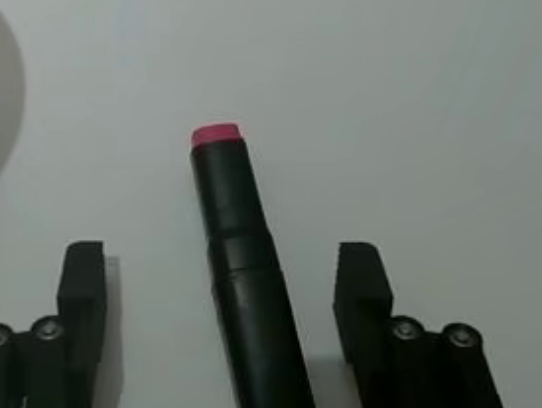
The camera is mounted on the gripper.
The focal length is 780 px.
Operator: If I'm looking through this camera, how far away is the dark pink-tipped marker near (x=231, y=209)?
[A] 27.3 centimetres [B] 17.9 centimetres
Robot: [B] 17.9 centimetres
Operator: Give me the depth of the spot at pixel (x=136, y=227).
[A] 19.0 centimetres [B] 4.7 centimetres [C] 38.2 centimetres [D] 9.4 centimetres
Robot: [A] 19.0 centimetres
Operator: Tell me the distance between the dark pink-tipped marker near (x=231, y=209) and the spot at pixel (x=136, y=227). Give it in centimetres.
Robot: 2.7 centimetres
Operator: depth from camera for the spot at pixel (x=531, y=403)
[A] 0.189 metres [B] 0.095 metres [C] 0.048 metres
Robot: [A] 0.189 metres
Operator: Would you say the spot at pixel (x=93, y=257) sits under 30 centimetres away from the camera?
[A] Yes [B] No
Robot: [A] Yes
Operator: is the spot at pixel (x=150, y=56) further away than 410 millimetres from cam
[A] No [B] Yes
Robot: [A] No
